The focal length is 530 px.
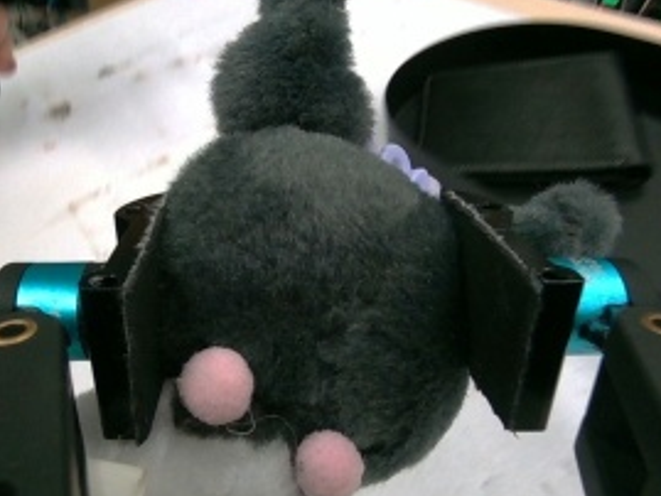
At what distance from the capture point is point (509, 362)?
0.090 metres

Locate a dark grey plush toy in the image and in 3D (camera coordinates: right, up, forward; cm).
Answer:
(310,288), at (-0.4, -0.7, 9.2)

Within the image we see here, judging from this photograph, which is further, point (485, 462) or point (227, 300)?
point (485, 462)

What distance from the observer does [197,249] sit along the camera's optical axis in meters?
0.093

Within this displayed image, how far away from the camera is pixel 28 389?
58mm

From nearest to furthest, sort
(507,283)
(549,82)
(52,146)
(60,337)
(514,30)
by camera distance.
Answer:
(60,337), (507,283), (549,82), (514,30), (52,146)

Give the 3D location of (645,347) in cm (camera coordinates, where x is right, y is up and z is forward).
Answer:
(4.1, -1.3, 7.4)

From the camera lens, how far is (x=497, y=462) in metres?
0.197

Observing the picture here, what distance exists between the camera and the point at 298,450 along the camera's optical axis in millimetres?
91

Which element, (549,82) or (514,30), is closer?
(549,82)

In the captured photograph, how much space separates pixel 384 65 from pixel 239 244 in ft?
1.172

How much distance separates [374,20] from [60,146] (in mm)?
287

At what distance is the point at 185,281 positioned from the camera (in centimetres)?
9.3

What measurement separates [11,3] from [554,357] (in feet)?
1.334

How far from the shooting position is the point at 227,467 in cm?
8.7

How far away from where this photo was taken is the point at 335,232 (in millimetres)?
93

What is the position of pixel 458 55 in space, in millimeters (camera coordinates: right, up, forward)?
(82, 125, 363)

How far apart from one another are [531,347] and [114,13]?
0.665m
